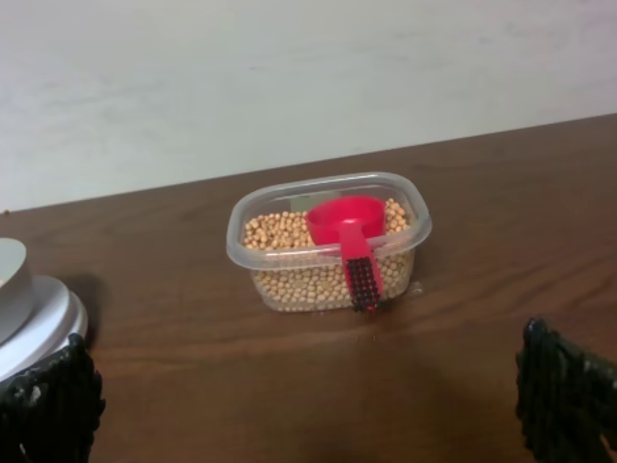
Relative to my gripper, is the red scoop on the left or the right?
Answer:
Right.
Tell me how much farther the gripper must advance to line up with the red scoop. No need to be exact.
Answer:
24 cm.
